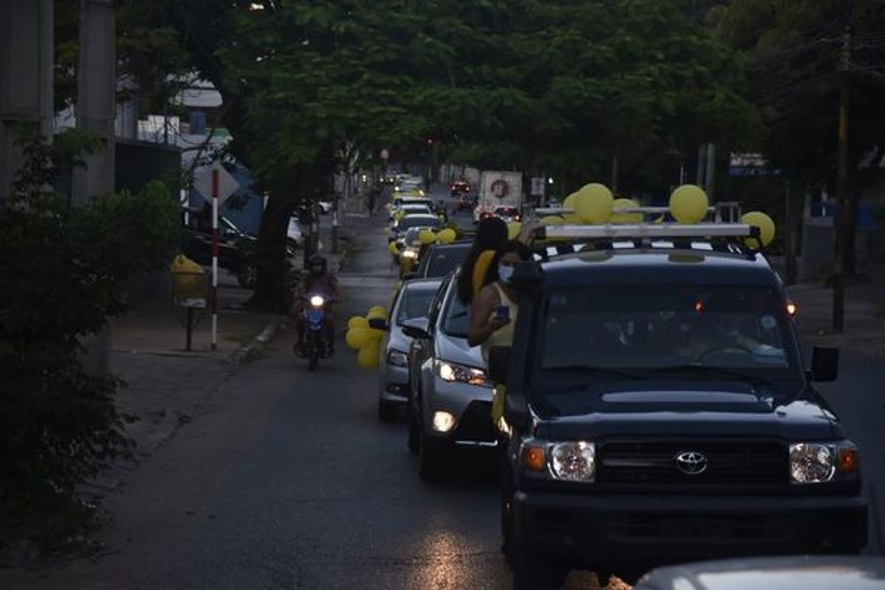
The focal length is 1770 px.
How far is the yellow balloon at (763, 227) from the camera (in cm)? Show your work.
Opposite edges: (758, 210), (758, 248)
Real span ≈ 31.7 cm
Span in pixels = 248 - 210 = 38 px
Distance = focal length * real span / span in pixels = 1770 * 31.7 / 38 = 1476.6 cm
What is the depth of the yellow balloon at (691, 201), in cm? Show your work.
Opposite edges: (668, 204), (709, 204)
Real span ≈ 31.1 cm
Span in pixels = 709 - 668 = 41 px
Distance = focal length * real span / span in pixels = 1770 * 31.1 / 41 = 1342.6 cm
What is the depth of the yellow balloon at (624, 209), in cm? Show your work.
Opposite edges: (610, 219), (643, 219)
Real span ≈ 26.1 cm
Span in pixels = 643 - 610 = 33 px
Distance = focal length * real span / span in pixels = 1770 * 26.1 / 33 = 1399.9 cm
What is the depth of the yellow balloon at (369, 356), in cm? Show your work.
Opposite edges: (371, 342), (371, 368)
Real span ≈ 30.3 cm
Span in pixels = 368 - 342 = 26 px
Distance = focal length * real span / span in pixels = 1770 * 30.3 / 26 = 2062.7 cm
